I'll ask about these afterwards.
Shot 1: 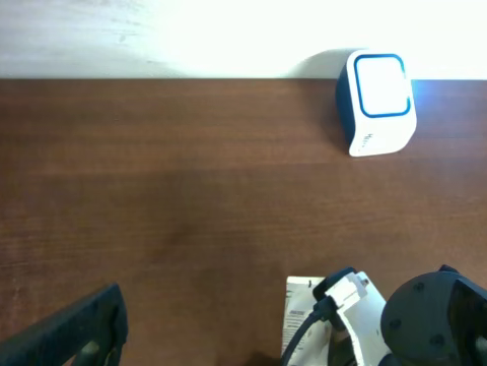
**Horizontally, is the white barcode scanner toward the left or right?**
Right.

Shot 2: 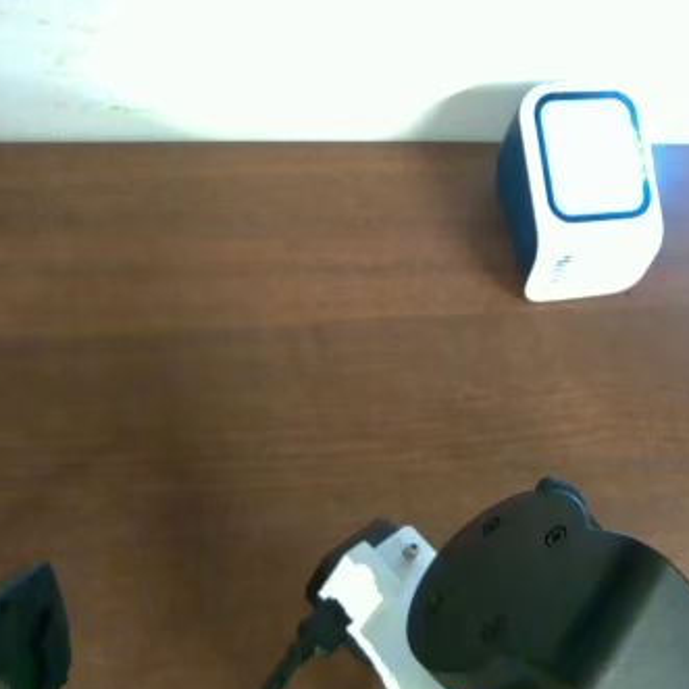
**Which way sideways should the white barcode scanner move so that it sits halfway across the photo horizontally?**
Left.

